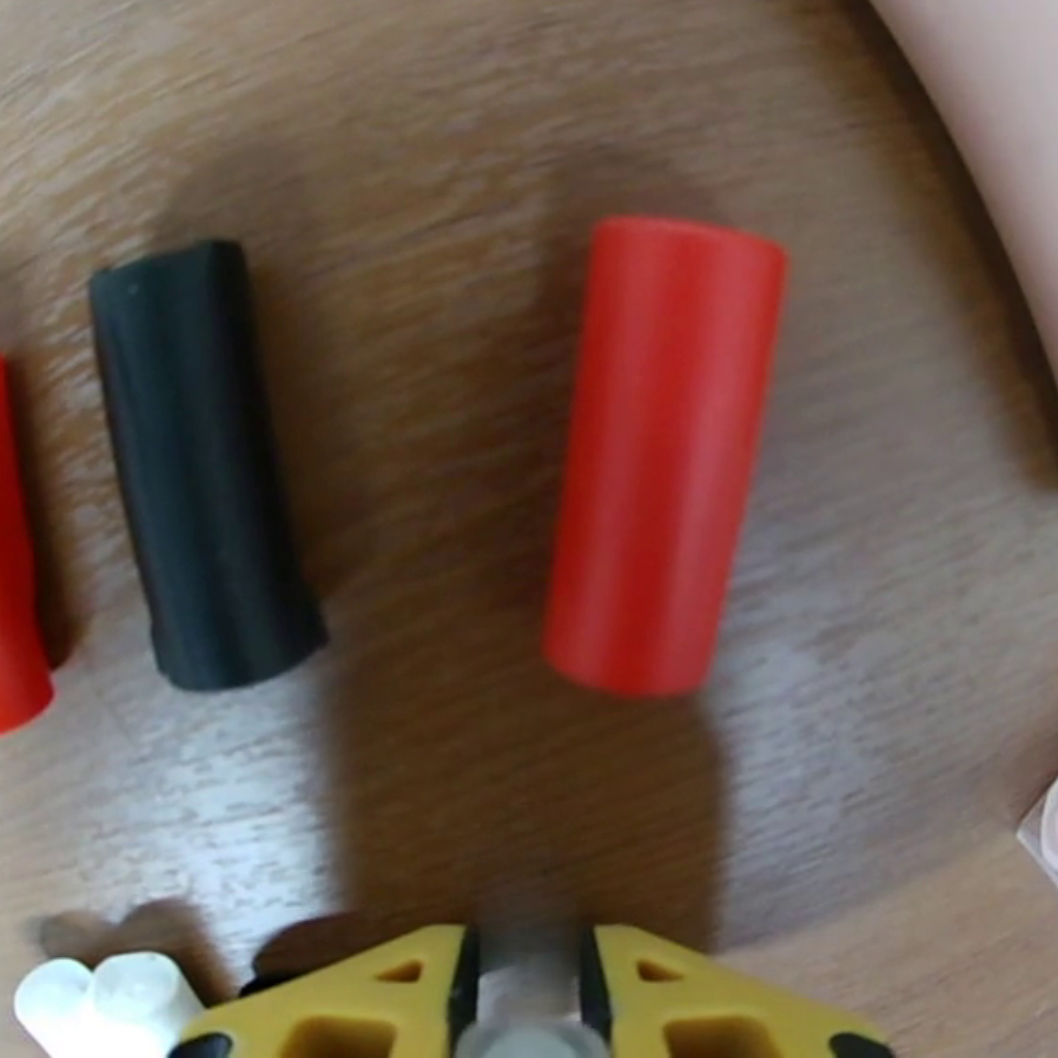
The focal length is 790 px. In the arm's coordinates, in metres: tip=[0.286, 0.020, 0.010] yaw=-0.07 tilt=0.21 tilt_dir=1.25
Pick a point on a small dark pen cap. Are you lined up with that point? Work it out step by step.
Small dark pen cap: at (235, 616)
Spot straight below the gripper: (565, 927)
Gap right in the image ≈ -0.030 m
Gap up in the image ≈ 0.048 m
Image right, in the arm's axes = (cos(yaw), sin(yaw)) = (cos(-0.07), sin(-0.07)) = (0.998, -0.070)
Image up, in the arm's axes = (-sin(yaw), cos(yaw)) = (0.070, 0.998)
Move = gap right × image right + gap up × image up = -0.030 × (0.998, -0.070) + 0.048 × (0.070, 0.998) = (-0.027, 0.050) m
Goal = tip + move = (0.286, 0.020) + (-0.027, 0.050) = (0.259, 0.070) m
Length of the move = √((-0.027)² + 0.050²) = 0.057 m
Lined up (within 0.02 m)? 0.057 ≥ 0.02, so no
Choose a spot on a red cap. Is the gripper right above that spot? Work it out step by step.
Red cap: at (685, 294)
Spot straight below the gripper: (565, 927)
Gap right in the image ≈ 0.008 m
Gap up in the image ≈ 0.075 m
Image right, in the arm's axes = (cos(yaw), sin(yaw)) = (cos(-0.07), sin(-0.07)) = (0.998, -0.070)
Image up, in the arm's axes = (-sin(yaw), cos(yaw)) = (0.070, 0.998)
Move = gap right × image right + gap up × image up = 0.008 × (0.998, -0.070) + 0.075 × (0.070, 0.998) = (0.013, 0.074) m
Goal = tip + move = (0.286, 0.020) + (0.013, 0.074) = (0.299, 0.094) m
Length of the move = √(0.013² + 0.074²) = 0.075 m
Lined up (within 0.02 m)? 0.075 ≥ 0.02, so no
